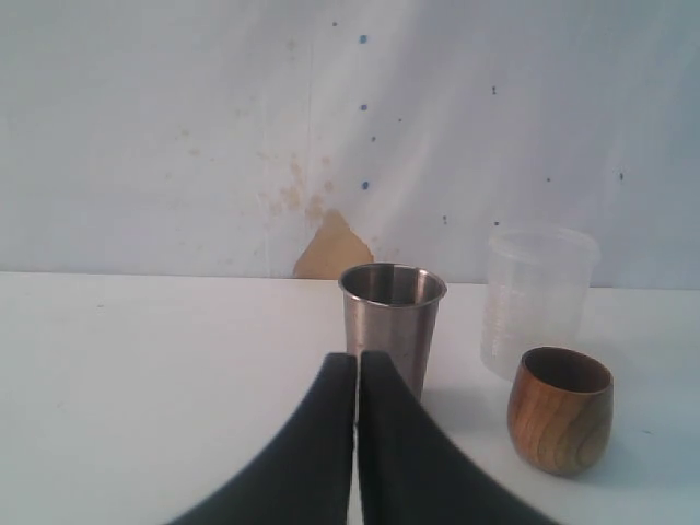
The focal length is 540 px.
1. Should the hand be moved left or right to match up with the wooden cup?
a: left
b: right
b
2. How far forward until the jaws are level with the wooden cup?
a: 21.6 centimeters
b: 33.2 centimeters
a
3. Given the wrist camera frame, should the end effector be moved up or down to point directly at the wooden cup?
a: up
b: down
b
